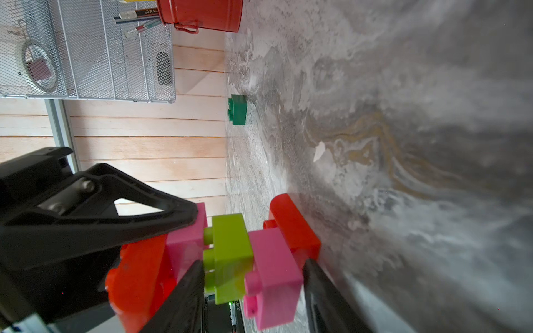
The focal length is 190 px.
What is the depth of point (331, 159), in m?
0.091
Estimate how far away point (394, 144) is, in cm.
6.1
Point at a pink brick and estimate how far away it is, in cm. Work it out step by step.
Position in the image: (274, 281)
Endpoints: (244, 277), (302, 280)
Apparent size = sqrt((302 - 244)**2 + (280 - 277)**2) = 58 px
Physical size ~ 2.6 cm
Depth = focal length * physical size / apparent size = 190 * 2.6 / 58 = 8.5 cm
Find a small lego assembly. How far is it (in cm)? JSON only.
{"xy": [237, 103], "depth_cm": 26.0}
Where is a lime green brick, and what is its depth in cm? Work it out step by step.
Position in the image: (228, 260)
Endpoints: (203, 260), (253, 257)
Apparent size = sqrt((253 - 203)**2 + (260 - 257)**2) = 50 px
Physical size ~ 2.4 cm
Depth = focal length * physical size / apparent size = 190 * 2.4 / 50 = 9.1 cm
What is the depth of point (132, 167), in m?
0.576
